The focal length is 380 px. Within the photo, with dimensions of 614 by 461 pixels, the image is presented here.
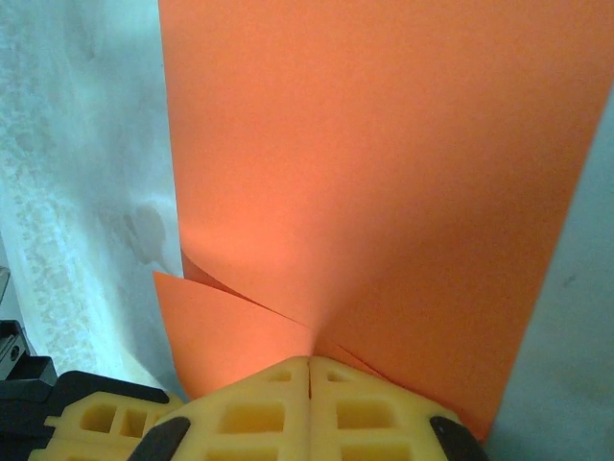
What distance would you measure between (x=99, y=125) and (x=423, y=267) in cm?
15.6

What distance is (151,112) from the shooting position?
0.126m

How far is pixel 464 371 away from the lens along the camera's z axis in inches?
2.61

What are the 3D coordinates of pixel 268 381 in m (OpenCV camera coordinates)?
(-0.008, 0.030, 0.077)

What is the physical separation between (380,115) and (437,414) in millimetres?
53

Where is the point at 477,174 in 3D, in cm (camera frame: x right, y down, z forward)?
(2.6, -0.9, 5.7)

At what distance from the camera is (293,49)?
7.8 cm

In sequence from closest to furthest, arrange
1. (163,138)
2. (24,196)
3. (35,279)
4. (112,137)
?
(163,138), (112,137), (24,196), (35,279)

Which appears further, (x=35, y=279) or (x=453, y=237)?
(x=35, y=279)

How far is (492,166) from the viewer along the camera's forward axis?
5.5 cm

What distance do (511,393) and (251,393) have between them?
4.6 cm

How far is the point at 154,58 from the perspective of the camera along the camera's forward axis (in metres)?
0.116

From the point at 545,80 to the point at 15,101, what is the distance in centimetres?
33.5

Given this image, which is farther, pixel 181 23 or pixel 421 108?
pixel 181 23

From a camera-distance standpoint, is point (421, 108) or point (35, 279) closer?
point (421, 108)

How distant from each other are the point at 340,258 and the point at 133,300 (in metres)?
0.138

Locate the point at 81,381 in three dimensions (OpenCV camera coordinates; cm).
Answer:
(-8.3, 5.4, 13.6)

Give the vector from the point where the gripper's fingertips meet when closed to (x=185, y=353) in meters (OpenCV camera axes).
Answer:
(-0.049, 0.013, 0.058)

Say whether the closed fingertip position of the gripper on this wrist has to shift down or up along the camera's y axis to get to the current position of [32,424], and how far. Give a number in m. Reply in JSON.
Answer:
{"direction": "down", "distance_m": 0.025}

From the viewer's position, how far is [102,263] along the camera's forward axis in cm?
20.6

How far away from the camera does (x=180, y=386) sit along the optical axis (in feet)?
0.537

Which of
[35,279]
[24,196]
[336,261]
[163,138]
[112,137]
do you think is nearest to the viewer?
[336,261]

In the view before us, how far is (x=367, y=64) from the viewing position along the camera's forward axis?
0.219ft

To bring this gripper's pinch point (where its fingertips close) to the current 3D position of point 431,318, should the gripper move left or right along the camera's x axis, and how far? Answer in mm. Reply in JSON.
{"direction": "right", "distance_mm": 22}

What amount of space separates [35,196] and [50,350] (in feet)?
0.758

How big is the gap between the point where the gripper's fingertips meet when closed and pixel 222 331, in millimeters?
43

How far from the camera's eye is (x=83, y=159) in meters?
0.188
